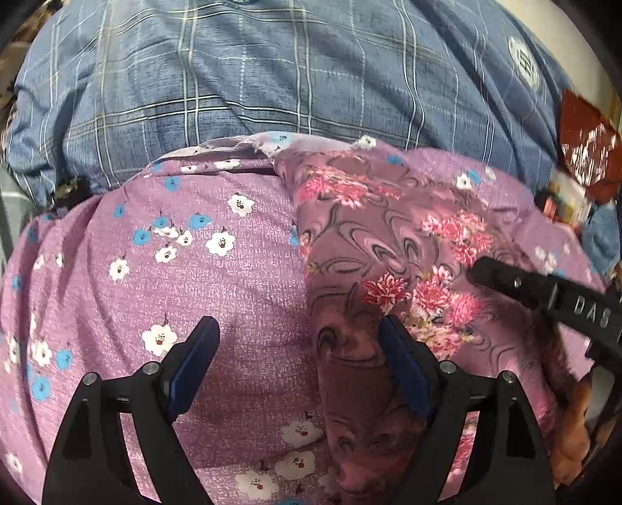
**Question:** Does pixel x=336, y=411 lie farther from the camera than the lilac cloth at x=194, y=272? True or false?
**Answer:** false

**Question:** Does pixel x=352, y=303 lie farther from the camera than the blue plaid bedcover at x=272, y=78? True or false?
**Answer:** false

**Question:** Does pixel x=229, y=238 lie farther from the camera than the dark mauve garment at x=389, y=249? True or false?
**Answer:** true

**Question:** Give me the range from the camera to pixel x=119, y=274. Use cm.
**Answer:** 15.6 centimetres, roughly.

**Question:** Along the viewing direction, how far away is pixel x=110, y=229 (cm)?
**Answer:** It's roughly 19.3 centimetres from the lens.

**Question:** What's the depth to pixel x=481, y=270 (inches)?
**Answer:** Looks like 4.6 inches.

